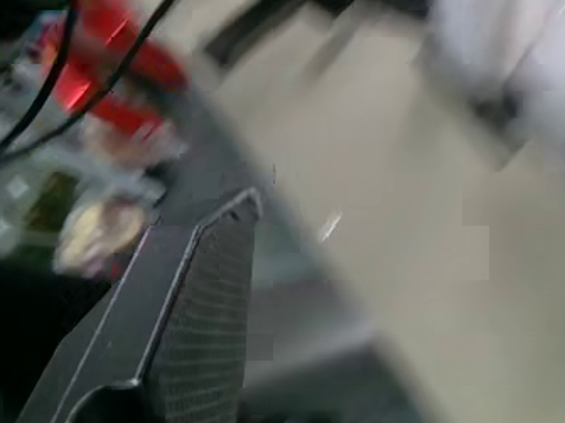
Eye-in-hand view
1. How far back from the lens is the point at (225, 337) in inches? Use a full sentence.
The point at (225, 337) sits 3.3 in from the camera.
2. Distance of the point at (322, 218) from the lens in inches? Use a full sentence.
The camera sees the point at (322, 218) at a depth of 9.0 in.
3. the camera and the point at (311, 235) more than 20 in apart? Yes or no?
no
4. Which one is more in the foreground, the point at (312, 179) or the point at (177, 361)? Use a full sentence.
Comparing how far the point at (312, 179) and the point at (177, 361) are from the camera, the nearer is the point at (177, 361).
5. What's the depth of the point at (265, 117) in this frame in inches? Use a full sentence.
Looking through the camera, the point at (265, 117) is about 10.5 in away.
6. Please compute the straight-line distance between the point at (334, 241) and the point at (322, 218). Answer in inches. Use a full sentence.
The point at (334, 241) and the point at (322, 218) sit about 0.4 in from each other.
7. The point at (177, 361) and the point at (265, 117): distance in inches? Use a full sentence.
Taking depth into account, the point at (177, 361) and the point at (265, 117) are 7.9 in apart.
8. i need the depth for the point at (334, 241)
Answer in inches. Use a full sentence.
The estimated depth of the point at (334, 241) from the camera is 8.7 in.
